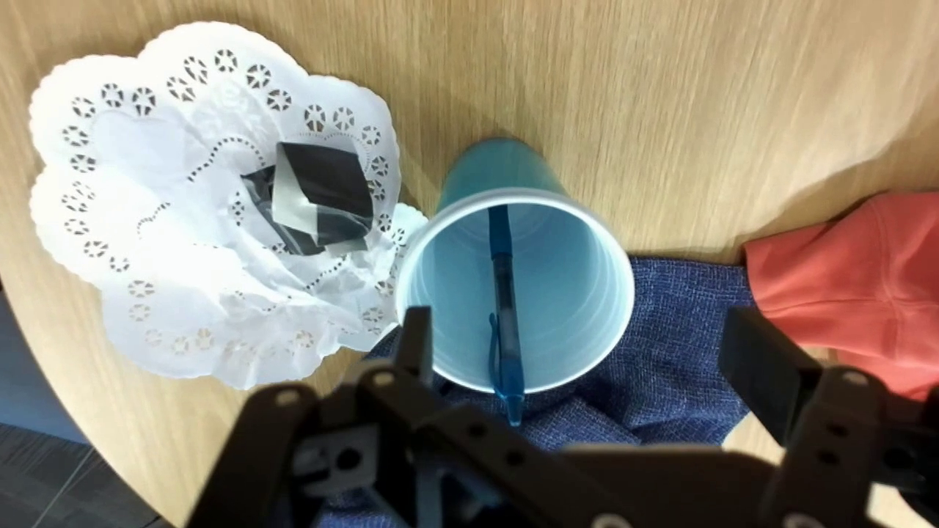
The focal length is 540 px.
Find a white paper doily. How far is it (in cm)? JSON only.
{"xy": [184, 294], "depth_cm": 32.4}
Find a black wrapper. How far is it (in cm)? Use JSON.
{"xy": [326, 191], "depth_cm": 28.0}
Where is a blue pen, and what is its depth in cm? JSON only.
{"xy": [505, 301], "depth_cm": 26.0}
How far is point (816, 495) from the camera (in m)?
0.075
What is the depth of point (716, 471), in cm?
9.1
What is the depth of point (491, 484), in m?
0.080
